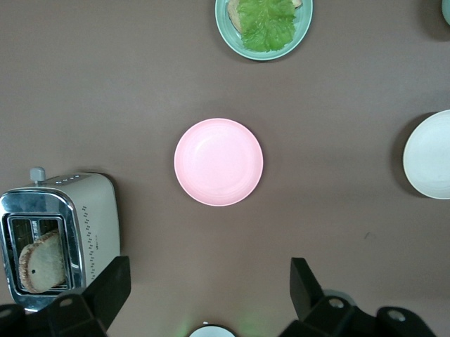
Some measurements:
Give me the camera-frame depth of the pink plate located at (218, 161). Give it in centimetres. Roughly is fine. 63 centimetres
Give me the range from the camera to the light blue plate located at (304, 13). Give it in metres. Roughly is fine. 0.56 metres
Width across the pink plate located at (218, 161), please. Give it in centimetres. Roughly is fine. 20 centimetres
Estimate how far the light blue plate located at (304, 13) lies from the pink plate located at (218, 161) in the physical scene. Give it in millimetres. 359 millimetres
